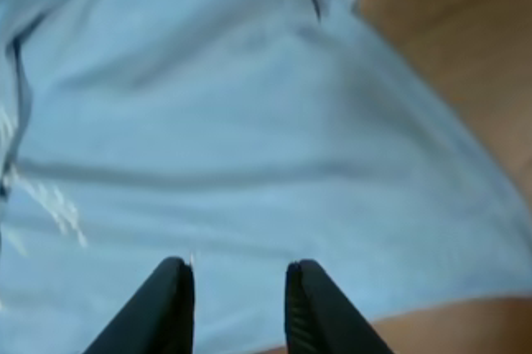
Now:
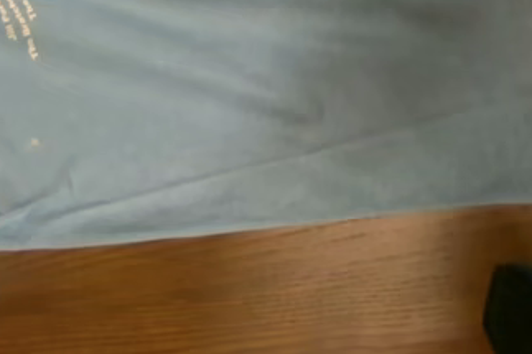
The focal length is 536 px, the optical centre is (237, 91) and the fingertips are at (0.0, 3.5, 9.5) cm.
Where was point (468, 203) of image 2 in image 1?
[448, 300]
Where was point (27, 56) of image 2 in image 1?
[79, 242]
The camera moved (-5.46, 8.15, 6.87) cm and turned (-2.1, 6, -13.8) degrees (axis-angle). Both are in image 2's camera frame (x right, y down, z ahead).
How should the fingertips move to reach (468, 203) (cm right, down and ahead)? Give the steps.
In image 1: (448, 300)
Lens distortion: small
Without the rotation = (448, 300) rotated by (2.1, -6, 13.8) degrees = (333, 308)
Disparity in x = 333 - 468 = -135 px
Pixels from centre = 333 - 237 = 96 px
Depth = (focal length × move right - pixels from centre × move ahead) / disparity = (536 × (-5.46) - 96 × 6.87) / (-135) = (-2926.56 - 659.52) / (-135) = -3586.08 / (-135) = 26.6 cm
Right of the camera = (x - centre x) × depth / focal length = (468 - 237) × 26.6 / 536 = 11.5 cm
Down from the camera = (y - centre y) × depth / focal length = (203 - 91) × 26.6 / 536 = 5.6 cm
From the fingertips = (right, down, depth) - fingertips = (11.5, 5.6, 26.6) - (0.0, 3.5, 9.5) = (11.5, 2.1, 17.1) cm
Would closing now pinch that exact spot? no
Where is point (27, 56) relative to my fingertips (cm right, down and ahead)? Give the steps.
In image 1: (79, 242)
Lens distortion: small
Without the rotation = (79, 242) rotated by (2.1, -6, 13.8) degrees = (-13, 177)
Disparity in y = 177 - 56 = 121 px
Pixels from centre = 177 - 91 = 86 px
Depth = (focal length × move down - pixels from centre × move ahead) / disparity = (536 × 8.15 - 86 × 6.87) / 121 = (4368.4 - 590.82) / 121 = 3777.58 / 121 = 31.2 cm
Right of the camera = (x - centre x) × depth / focal length = (27 - 237) × 31.2 / 536 = -12.2 cm
Down from the camera = (y - centre y) × depth / focal length = (56 - 91) × 31.2 / 536 = -2.0 cm
From the fingertips = (right, down, depth) - fingertips = (-12.2, -2.0, 31.2) - (0.0, 3.5, 9.5) = (-12.2, -5.5, 21.7) cm
Would closing now pinch that exact spot? no
